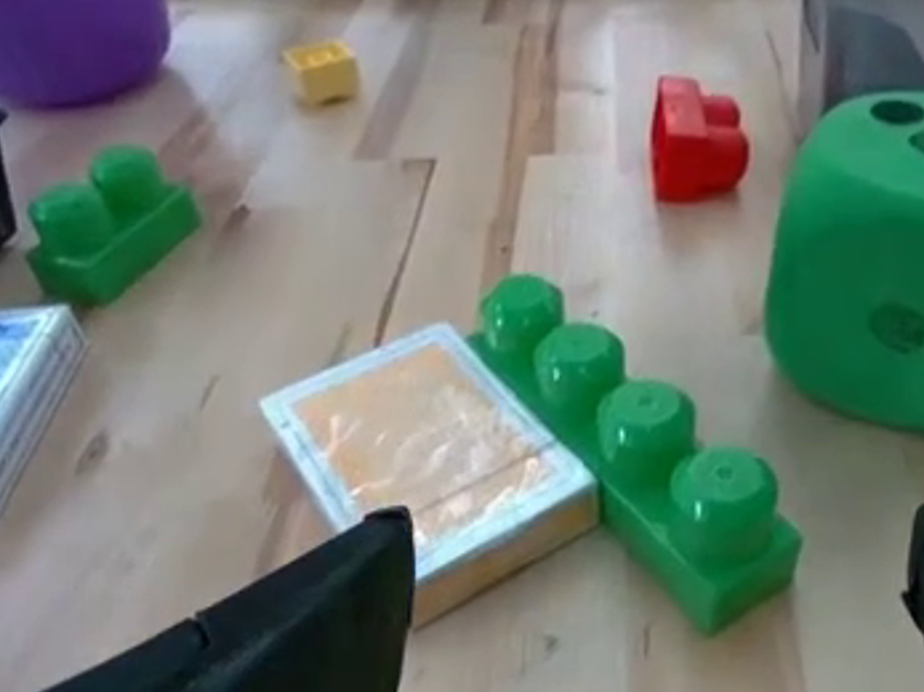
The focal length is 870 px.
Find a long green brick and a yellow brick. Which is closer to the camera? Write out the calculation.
Long green brick: at (698, 525), depth ≈ 21.0 cm
Yellow brick: at (320, 62), depth ≈ 46.1 cm
Depths: 21.0 < 46.1
Closer to the camera: long green brick
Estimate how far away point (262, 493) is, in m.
0.262
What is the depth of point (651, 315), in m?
0.323
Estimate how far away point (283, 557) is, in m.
0.244
